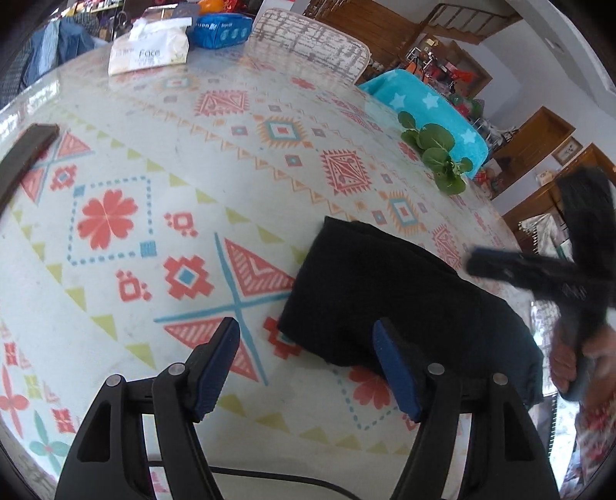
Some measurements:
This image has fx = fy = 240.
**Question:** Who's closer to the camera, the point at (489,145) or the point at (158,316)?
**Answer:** the point at (158,316)

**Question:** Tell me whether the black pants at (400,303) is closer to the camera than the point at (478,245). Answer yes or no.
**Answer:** yes

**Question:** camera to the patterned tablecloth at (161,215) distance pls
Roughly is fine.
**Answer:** 152 millimeters

